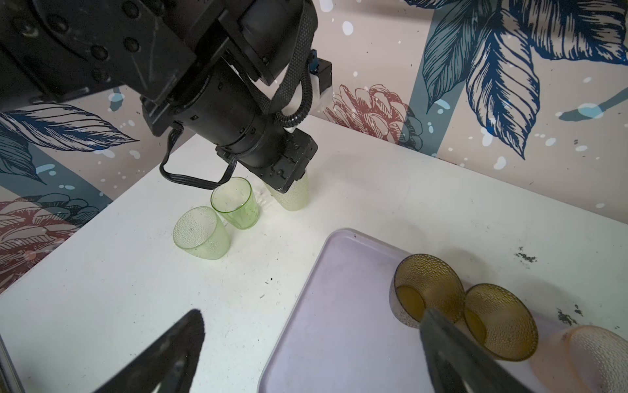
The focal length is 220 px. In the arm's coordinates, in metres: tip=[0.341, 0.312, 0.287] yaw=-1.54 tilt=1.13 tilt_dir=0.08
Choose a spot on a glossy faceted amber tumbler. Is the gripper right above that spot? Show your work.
Glossy faceted amber tumbler: at (500, 324)
Where the gripper would land: (332, 358)
Gap right in the picture ~ 0.219 m
Gap up in the picture ~ 0.028 m
Picture right, in the arm's axes = (cos(yaw), sin(yaw)) = (cos(-1.54), sin(-1.54)) = (0.031, -1.000)
Picture up, in the arm's axes = (-sin(yaw), cos(yaw)) = (1.000, 0.031)
Move = gap right * picture right + gap up * picture up = 0.219 * (0.031, -1.000) + 0.028 * (1.000, 0.031) = (0.035, -0.218) m
Goal = tip + move = (0.341, 0.312) + (0.035, -0.218) = (0.376, 0.094) m
Distance to move = sqrt(0.035**2 + (-0.218)**2) = 0.221 m
Lined up (within 0.02 m)? 0.221 >= 0.02, so no
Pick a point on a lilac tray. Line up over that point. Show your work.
Lilac tray: at (345, 347)
Where the gripper would land: (332, 358)
Gap right in the picture ~ 0.019 m
Gap up in the picture ~ 0.011 m
Picture right, in the arm's axes = (cos(yaw), sin(yaw)) = (cos(-1.54), sin(-1.54)) = (0.031, -1.000)
Picture up, in the arm's axes = (-sin(yaw), cos(yaw)) = (1.000, 0.031)
Move = gap right * picture right + gap up * picture up = 0.019 * (0.031, -1.000) + 0.011 * (1.000, 0.031) = (0.012, -0.019) m
Goal = tip + move = (0.341, 0.312) + (0.012, -0.019) = (0.353, 0.293) m
Distance to move = sqrt(0.012**2 + (-0.019)**2) = 0.022 m
Lined up to begin with (within 0.02 m)? 0.022 >= 0.02, so no
